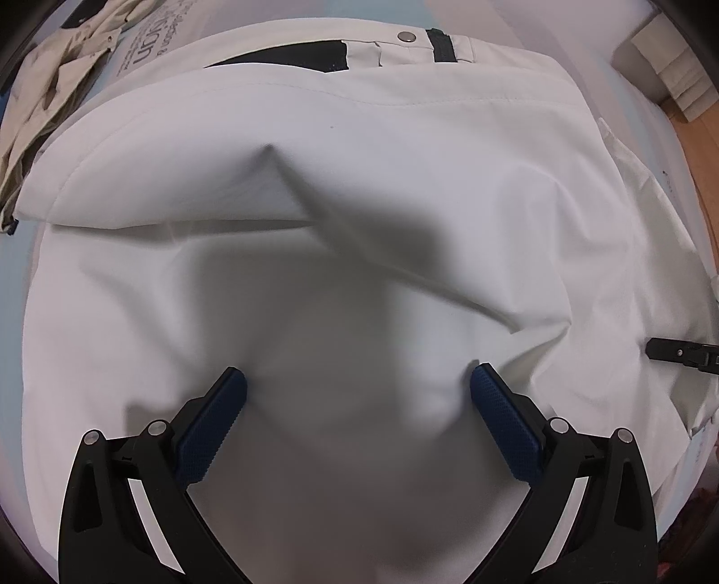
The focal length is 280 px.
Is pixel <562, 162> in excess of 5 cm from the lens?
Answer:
Yep
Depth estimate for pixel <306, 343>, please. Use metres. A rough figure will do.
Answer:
0.11 m
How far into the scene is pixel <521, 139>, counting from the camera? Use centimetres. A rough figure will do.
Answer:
13 cm
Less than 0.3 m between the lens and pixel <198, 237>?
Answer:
Yep
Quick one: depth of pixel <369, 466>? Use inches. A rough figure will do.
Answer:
4 in
